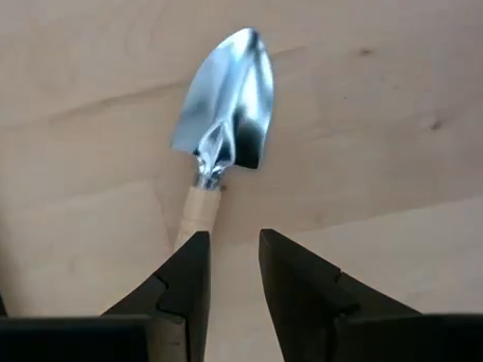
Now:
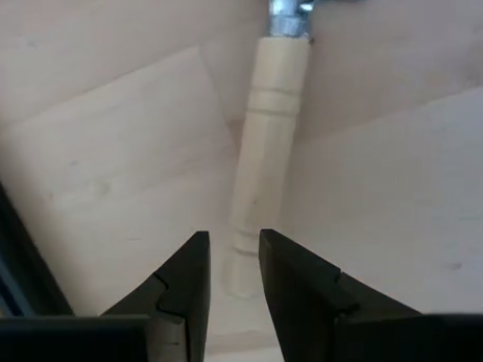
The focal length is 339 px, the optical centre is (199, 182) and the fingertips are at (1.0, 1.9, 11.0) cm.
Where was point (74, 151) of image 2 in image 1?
[51, 237]
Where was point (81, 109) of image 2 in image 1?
[61, 208]
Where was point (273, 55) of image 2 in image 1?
[197, 200]
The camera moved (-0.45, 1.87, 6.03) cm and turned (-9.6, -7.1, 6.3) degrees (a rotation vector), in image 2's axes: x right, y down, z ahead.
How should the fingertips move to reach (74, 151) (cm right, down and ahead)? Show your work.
In image 1: (51, 237)
Lens distortion: small
With the camera's turn undone = (51, 237) rotated by (9.6, 7.1, -6.3) degrees = (104, 191)
Shift in y = 191 - 151 = 40 px
Pixels from centre = 191 - 182 = 9 px
Depth = (focal length · move down - pixels from centre · move ahead) / shift = (339 · 1.87 - 9 · 6.03) / 40 = (633.93 - 54.27) / 40 = 579.66 / 40 = 14.5 cm
Right of the camera = (x - centre x) · depth / focal length = (74 - 199) · 14.5 / 339 = -5.3 cm
Down from the camera = (y - centre y) · depth / focal length = (151 - 182) · 14.5 / 339 = -1.3 cm
From the fingertips = (right, down, depth) - fingertips = (-5.3, -1.3, 14.5) - (1.0, 1.9, 11.0) = (-6.3, -3.2, 3.5) cm
If I closed now, would that point be between the fingertips? no
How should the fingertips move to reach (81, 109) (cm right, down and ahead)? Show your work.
In image 1: (61, 208)
Lens distortion: small
With the camera's turn undone = (61, 208) rotated by (9.6, 7.1, -6.3) degrees = (109, 163)
Shift in y = 163 - 109 = 54 px
Pixels from centre = 163 - 182 = -19 px
Depth = (focal length · move down - pixels from centre · move ahead) / shift = (339 · 1.87 - (-19) · 6.03) / 54 = (633.93 - (-114.57)) / 54 = 748.5 / 54 = 13.9 cm
Right of the camera = (x - centre x) · depth / focal length = (81 - 199) · 13.9 / 339 = -4.8 cm
Down from the camera = (y - centre y) · depth / focal length = (109 - 182) · 13.9 / 339 = -3.0 cm
From the fingertips = (right, down, depth) - fingertips = (-4.8, -3.0, 13.9) - (1.0, 1.9, 11.0) = (-5.8, -4.9, 2.9) cm
If I closed now, would that point be between the fingertips? no
